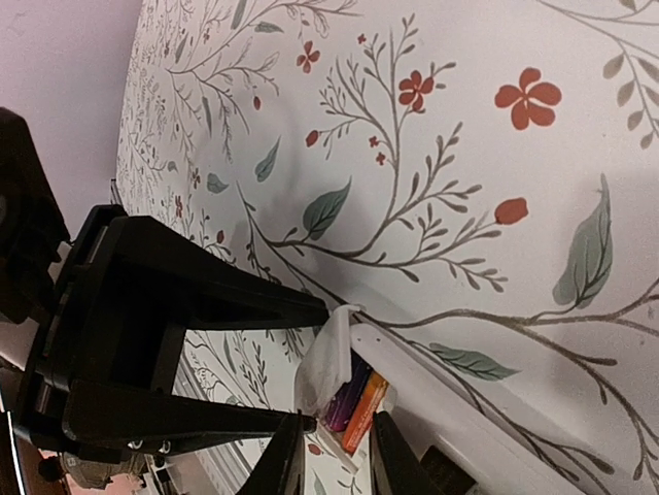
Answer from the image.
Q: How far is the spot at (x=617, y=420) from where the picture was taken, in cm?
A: Roughly 6.1 centimeters.
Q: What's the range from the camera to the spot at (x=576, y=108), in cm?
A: Roughly 6.5 centimeters.
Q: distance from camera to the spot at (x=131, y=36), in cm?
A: Roughly 42.7 centimeters.
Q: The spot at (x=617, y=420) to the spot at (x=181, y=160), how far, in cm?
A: Roughly 28.9 centimeters.
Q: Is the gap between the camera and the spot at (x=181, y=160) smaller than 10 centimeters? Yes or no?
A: No.
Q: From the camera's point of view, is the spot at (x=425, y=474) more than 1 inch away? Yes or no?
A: Yes.
